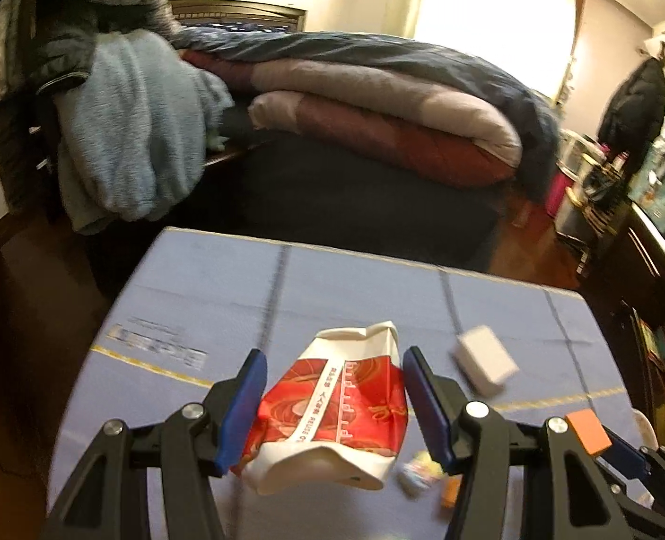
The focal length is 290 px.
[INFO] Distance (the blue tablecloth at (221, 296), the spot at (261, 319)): 4.1 cm
